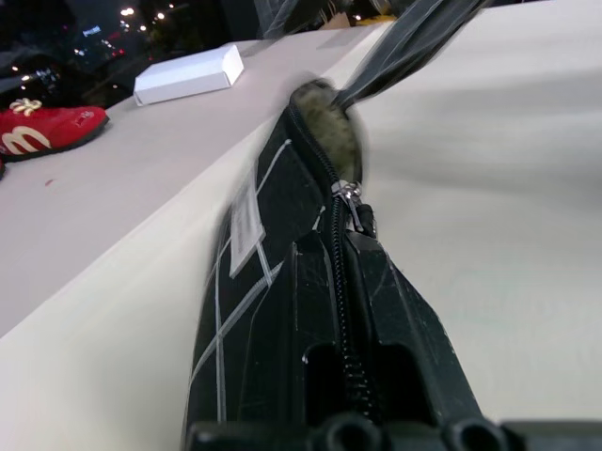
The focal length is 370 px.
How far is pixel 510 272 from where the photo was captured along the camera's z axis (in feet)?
0.59

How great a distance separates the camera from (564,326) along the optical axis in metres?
0.15

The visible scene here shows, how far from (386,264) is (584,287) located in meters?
0.14

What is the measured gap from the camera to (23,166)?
51.1cm

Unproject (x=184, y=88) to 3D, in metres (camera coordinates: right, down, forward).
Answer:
(-0.176, -0.213, 0.577)

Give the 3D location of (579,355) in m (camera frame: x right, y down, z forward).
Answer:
(0.109, 0.050, 0.142)

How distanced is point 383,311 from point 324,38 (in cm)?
71.1

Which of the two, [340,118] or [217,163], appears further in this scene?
[217,163]

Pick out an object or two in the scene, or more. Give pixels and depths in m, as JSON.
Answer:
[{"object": "white label", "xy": [246, 216], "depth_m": 0.157}, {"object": "metal slider", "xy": [355, 202], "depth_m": 0.106}]

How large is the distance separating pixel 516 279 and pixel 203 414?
0.15m

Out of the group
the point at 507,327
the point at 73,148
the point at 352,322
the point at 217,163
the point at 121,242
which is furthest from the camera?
the point at 73,148

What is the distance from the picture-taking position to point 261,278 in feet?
0.39

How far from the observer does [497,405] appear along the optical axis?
0.14 metres

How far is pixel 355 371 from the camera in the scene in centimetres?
6.3

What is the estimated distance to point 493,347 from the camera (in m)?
0.15

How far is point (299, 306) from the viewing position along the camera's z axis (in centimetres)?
6.6

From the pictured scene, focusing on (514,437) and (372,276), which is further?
(372,276)

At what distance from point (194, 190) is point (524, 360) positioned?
268 millimetres
